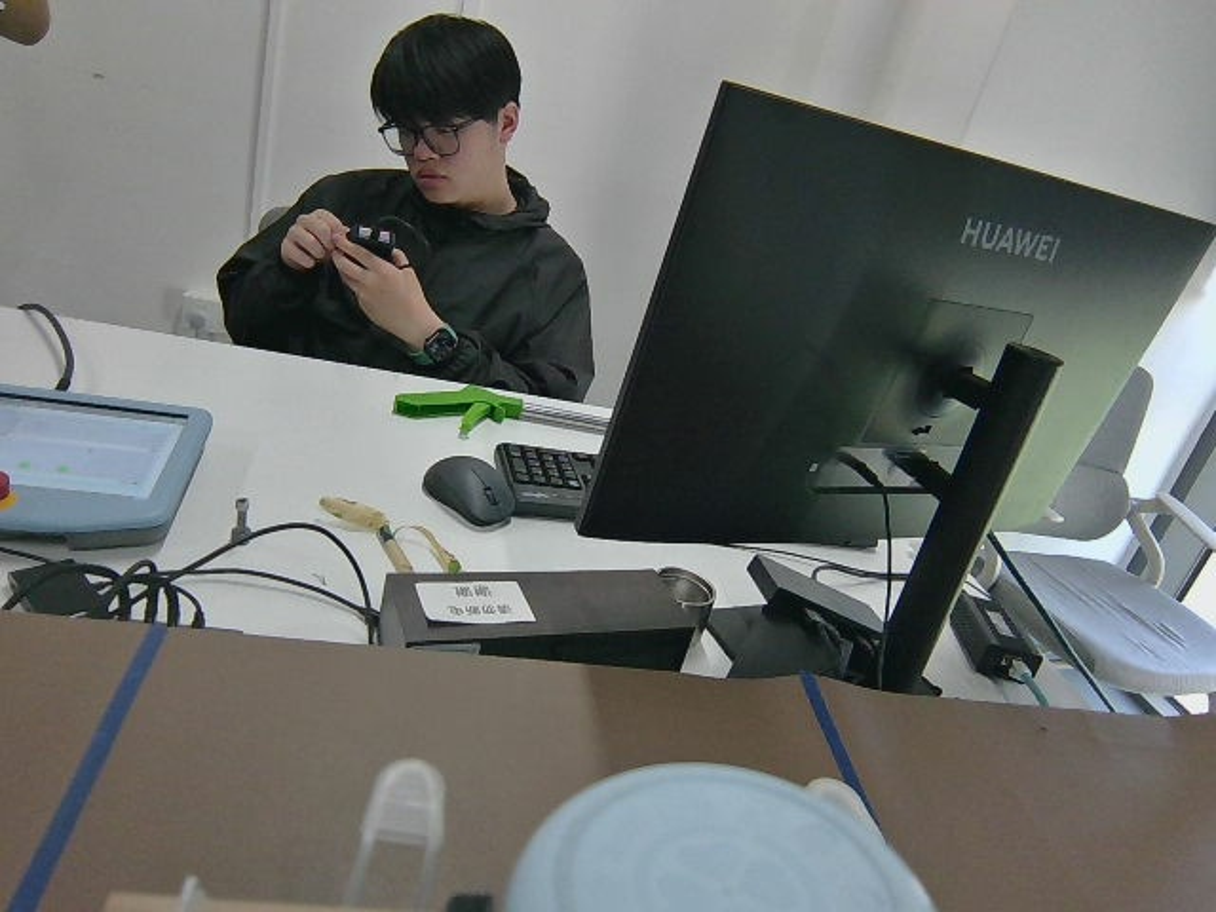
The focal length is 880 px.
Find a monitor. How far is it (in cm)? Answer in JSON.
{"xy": [850, 261], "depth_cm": 58.0}
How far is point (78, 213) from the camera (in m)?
2.109
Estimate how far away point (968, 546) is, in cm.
65.2
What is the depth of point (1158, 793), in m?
0.578
